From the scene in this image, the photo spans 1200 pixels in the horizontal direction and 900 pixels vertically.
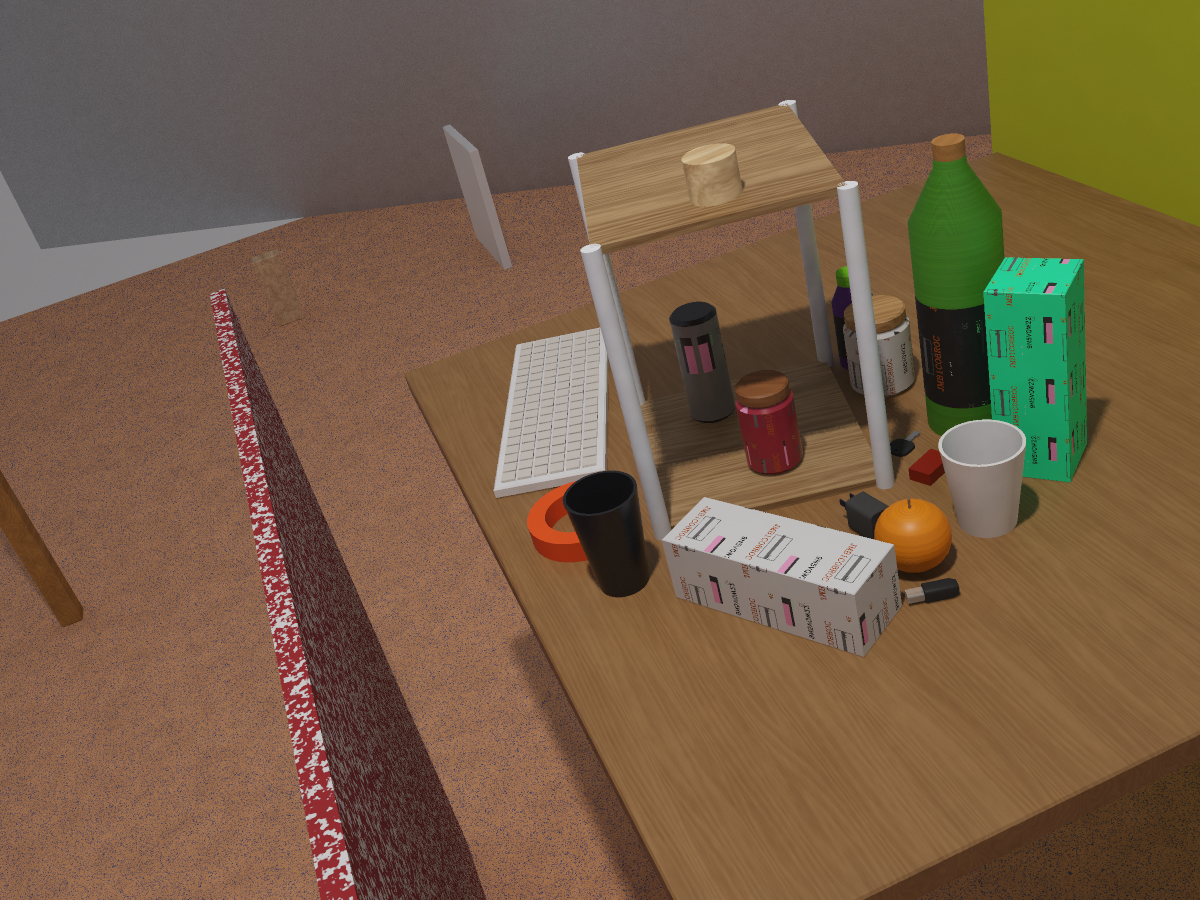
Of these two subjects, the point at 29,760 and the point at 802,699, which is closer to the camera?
the point at 802,699

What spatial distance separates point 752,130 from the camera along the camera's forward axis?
122.5cm

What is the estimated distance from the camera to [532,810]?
2.178 meters

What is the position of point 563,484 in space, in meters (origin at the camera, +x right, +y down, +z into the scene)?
(-0.041, 0.039, 1.348)

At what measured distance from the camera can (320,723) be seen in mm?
811

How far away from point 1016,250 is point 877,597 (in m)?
0.749

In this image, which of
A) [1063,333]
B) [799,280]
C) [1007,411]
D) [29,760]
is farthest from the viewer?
[29,760]

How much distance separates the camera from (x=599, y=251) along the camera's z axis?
3.470 ft

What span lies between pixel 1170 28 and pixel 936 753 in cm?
100.2

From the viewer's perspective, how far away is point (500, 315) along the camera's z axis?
404.0 centimetres

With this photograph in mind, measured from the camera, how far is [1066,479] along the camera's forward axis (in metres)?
1.148

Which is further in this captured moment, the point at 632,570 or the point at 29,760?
the point at 29,760

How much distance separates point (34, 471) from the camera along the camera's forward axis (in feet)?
12.675

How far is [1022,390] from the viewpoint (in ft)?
3.667

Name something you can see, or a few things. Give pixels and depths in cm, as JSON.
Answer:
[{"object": "jar", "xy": [889, 345], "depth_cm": 130.9}, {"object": "bottle", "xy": [954, 284], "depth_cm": 115.0}]

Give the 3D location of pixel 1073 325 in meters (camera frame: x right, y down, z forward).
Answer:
(0.431, -0.113, 1.084)

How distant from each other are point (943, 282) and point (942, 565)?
10.85 inches

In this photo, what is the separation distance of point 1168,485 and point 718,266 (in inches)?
31.09
